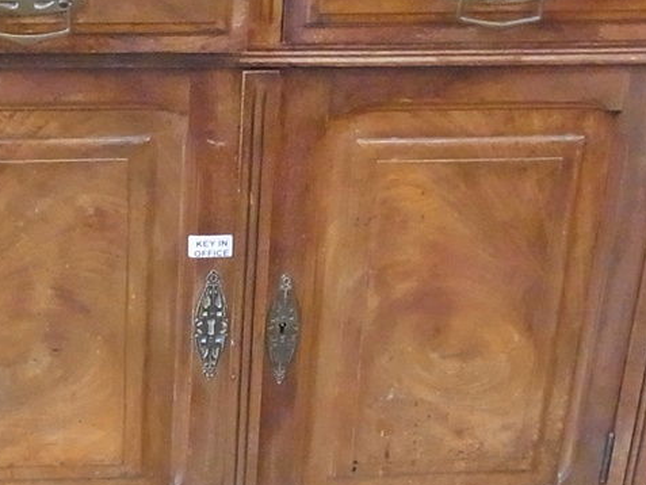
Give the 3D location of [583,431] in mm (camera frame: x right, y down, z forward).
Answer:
(243, 177, 1320)

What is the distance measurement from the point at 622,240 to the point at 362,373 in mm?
259

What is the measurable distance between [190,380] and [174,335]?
48 mm

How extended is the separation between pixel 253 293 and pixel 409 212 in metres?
0.15

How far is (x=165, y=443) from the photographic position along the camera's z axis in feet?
4.18

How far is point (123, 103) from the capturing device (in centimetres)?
110

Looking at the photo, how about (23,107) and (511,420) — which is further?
(511,420)

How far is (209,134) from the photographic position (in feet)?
3.68

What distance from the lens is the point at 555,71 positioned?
1.13 meters

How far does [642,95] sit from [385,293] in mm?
276

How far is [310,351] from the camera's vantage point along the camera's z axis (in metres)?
1.24

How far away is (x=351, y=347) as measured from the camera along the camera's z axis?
1246 mm

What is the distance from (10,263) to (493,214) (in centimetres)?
42

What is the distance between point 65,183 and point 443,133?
316 millimetres

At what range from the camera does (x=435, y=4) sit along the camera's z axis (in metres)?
1.08

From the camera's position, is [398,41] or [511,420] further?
[511,420]

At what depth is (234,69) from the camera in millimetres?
1095

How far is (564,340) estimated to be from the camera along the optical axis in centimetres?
127

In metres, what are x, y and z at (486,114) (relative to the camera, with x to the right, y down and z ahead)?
(0.14, -0.11, 1.15)

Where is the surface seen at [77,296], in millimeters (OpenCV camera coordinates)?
(-212, 46, 1189)
